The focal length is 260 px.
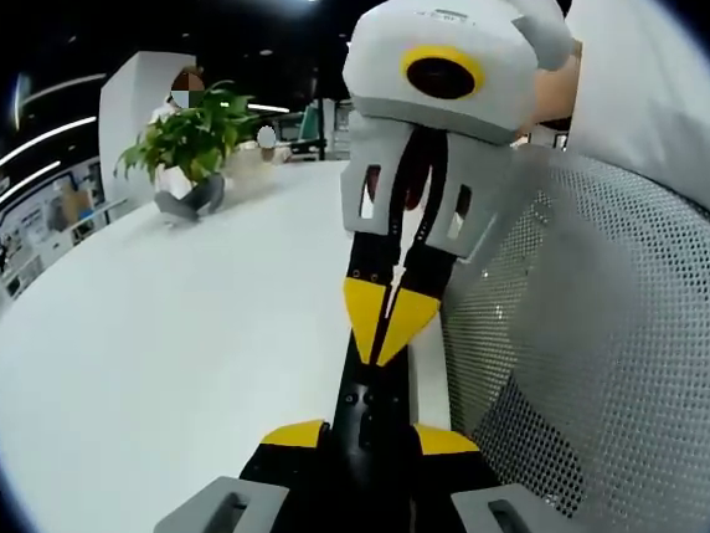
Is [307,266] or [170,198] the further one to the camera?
[170,198]

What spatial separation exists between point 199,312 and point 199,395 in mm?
97

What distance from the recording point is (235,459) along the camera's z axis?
0.099m

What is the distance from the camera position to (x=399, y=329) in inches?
5.25

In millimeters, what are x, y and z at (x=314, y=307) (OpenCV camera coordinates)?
(-34, 34, 216)

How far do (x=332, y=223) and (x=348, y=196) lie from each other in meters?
0.280

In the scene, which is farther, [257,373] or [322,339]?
[322,339]

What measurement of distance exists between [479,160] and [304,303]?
17.3cm

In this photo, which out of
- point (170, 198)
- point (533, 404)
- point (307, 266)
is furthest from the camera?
point (170, 198)

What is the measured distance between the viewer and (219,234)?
0.390m

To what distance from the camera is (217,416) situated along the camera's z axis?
12.1cm

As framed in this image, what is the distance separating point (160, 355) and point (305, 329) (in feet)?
0.415

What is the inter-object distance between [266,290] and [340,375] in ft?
0.409

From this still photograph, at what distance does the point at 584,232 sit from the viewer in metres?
0.118

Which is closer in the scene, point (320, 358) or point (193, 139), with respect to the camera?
point (320, 358)

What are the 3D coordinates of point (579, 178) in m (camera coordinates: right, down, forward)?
(0.156, -0.069, 0.128)

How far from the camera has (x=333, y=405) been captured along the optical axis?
0.437ft

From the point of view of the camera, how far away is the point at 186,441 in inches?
4.04

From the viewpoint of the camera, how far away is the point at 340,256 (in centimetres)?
29.9

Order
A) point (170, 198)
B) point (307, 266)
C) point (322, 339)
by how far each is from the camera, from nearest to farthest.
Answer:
point (322, 339) < point (307, 266) < point (170, 198)

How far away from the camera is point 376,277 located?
0.133 metres

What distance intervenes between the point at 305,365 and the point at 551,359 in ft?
0.508

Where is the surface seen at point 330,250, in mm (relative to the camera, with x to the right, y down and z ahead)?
(-29, -19, 315)
